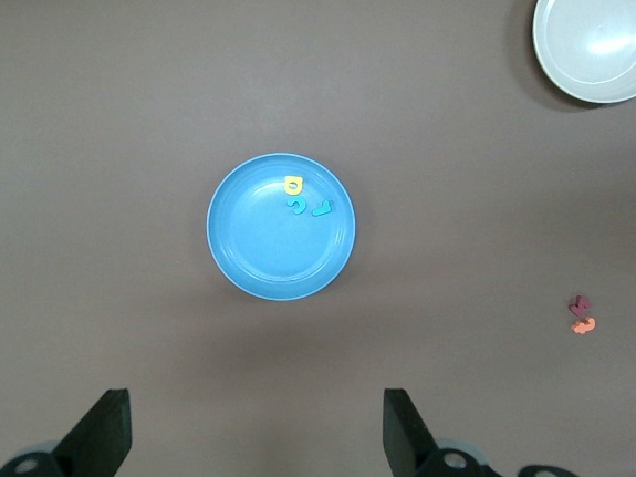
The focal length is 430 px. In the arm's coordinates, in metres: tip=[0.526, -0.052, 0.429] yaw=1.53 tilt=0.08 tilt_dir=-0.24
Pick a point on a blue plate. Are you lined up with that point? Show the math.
Blue plate: at (280, 230)
Spot straight below the gripper: (283, 229)
Gap right in the picture: about -0.004 m
Gap up in the picture: about -0.001 m
Picture right, in the arm's axes = (cos(yaw), sin(yaw)) = (cos(1.53), sin(1.53)) = (0.041, 0.999)
Picture up, in the arm's axes = (-sin(yaw), cos(yaw)) = (-0.999, 0.041)
Move = gap right * picture right + gap up * picture up = -0.004 * (0.041, 0.999) + (-0.001) * (-0.999, 0.041) = (0.001, -0.004) m
Target = tip + move = (0.526, -0.052) + (0.001, -0.004) = (0.527, -0.056) m
Distance to move = sqrt(0.001^2 + (-0.004)^2) = 0.004 m
Lined up (within 0.02 m)? 0.004 < 0.02, so yes
